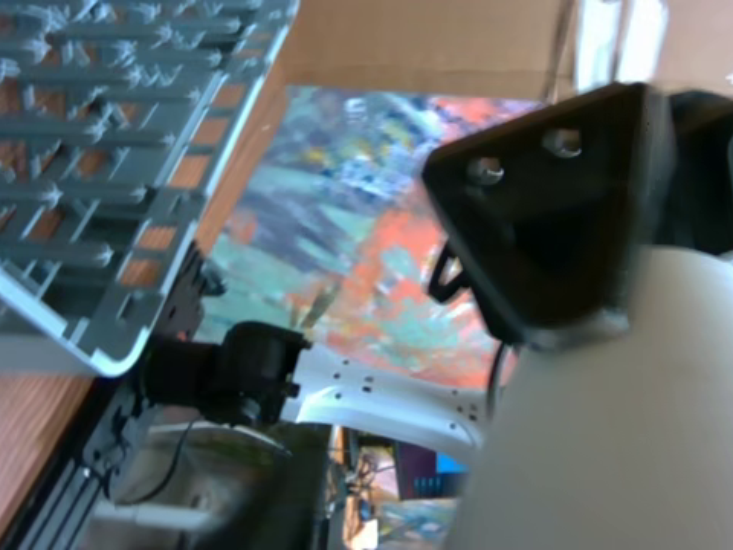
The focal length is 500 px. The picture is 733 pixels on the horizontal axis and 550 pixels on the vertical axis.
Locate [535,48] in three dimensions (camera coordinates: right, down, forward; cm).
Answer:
(24.6, -33.0, 70.1)

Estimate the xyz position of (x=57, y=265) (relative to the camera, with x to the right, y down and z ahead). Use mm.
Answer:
(-219, -7, 371)

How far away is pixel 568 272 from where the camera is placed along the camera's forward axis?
94 mm

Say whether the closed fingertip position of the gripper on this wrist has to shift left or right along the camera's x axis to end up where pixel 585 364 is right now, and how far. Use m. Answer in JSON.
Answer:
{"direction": "right", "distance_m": 0.030}

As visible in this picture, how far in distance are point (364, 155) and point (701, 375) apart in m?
0.85

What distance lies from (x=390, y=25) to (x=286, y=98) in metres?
0.22

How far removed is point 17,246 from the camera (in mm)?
330

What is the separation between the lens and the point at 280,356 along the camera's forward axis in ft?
1.46

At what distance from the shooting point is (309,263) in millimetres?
1141

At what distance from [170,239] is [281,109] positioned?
488 mm

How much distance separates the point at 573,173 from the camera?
0.385ft

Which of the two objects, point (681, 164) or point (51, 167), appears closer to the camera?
point (681, 164)

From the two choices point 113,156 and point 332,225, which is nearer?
point 113,156

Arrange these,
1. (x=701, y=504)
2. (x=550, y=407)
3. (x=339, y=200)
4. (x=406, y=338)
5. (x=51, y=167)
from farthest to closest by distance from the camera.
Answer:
(x=406, y=338) → (x=339, y=200) → (x=51, y=167) → (x=550, y=407) → (x=701, y=504)

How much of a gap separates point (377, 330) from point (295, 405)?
2.814 feet

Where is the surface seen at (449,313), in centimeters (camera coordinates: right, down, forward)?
(20.0, 9.3, 117.3)

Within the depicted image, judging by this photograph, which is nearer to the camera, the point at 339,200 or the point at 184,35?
the point at 184,35

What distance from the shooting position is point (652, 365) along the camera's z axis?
7.4 centimetres

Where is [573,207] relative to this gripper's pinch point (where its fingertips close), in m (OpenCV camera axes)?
(0.041, -0.050, 0.017)

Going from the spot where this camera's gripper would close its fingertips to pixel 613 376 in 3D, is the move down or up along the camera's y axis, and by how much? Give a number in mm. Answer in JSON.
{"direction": "up", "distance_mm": 18}

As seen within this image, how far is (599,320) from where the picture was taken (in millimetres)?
83

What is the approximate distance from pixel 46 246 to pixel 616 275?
343mm

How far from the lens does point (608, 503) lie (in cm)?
6.0

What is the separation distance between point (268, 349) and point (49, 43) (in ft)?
0.92

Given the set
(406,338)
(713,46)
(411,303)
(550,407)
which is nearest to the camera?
(550,407)

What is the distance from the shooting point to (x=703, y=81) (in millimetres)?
676

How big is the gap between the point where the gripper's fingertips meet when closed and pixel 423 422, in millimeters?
363
